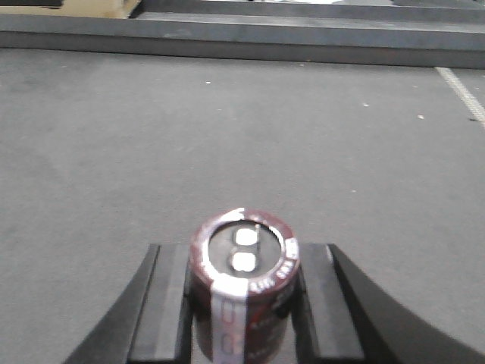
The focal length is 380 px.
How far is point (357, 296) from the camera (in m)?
0.08
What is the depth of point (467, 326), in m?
0.37
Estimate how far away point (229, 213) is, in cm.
11.5
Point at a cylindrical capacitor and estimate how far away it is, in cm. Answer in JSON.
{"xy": [245, 257], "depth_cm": 10.0}
